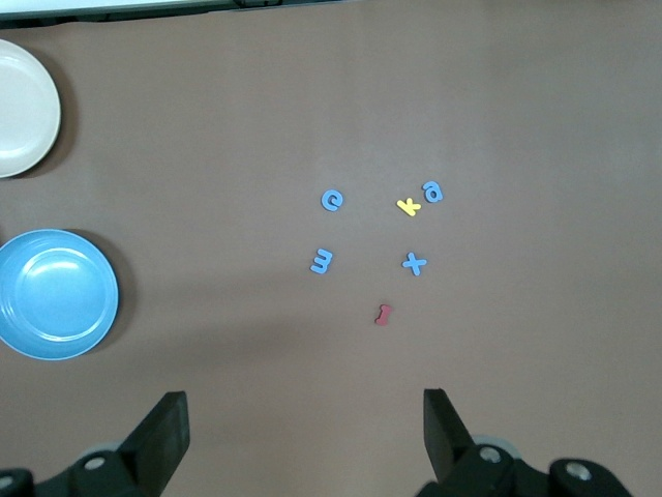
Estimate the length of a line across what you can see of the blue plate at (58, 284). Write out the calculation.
True span ≈ 19.7 cm
Opposite edges: (59, 230), (59, 359)
Span in the image = 359 − 230 = 129 px
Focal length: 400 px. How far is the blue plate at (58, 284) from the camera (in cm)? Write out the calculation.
Depth = focal length × true span / span in the image = 400 × 19.7 / 129 = 61.1 cm
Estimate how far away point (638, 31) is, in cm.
62.5
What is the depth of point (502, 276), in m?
0.642
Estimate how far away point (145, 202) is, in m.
0.615
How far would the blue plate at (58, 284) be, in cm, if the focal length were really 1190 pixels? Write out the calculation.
Depth = focal length × true span / span in the image = 1190 × 19.7 / 129 = 181.7 cm
